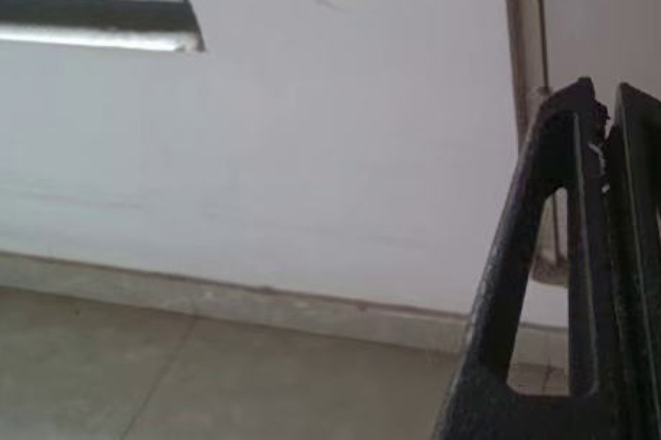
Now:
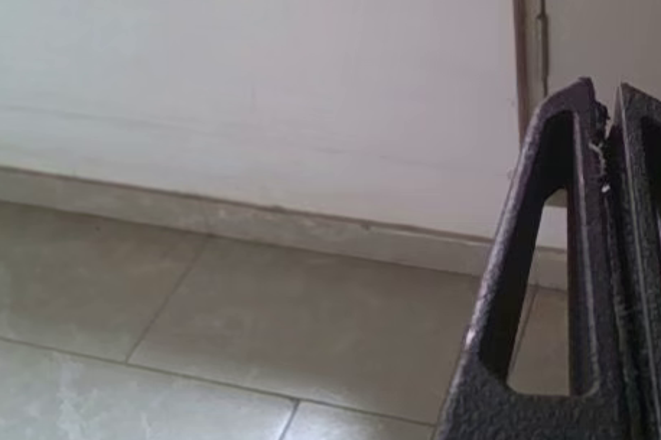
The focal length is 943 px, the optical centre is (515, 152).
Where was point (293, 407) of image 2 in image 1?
out of view
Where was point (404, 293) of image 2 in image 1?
[406, 379]
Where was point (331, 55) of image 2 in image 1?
[315, 132]
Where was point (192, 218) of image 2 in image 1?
[176, 299]
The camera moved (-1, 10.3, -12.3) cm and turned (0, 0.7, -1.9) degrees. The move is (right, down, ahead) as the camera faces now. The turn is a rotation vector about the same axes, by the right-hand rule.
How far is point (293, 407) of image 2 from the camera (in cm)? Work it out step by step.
Match in image 1: out of view, so can't triangulate
Depth ≈ 136.4 cm
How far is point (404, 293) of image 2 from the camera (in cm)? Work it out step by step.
Match in image 1: (406, 379)
Lens distortion: small
Corrected for the turn = (406, 379) rotated by (0, -0.7, 1.9) degrees = (387, 375)
Parallax in y = 375 − 293 = 82 px
Pixels from centre = 375 − 152 = 223 px
Depth = (focal length × move down − pixels from centre × move ahead) ÷ parallax = (943 × 10.3 − 223 × (-12.3)) ÷ 82 = (9712.9 − (-2742.9)) ÷ 82 = 12455.8 ÷ 82 = 151.9 cm
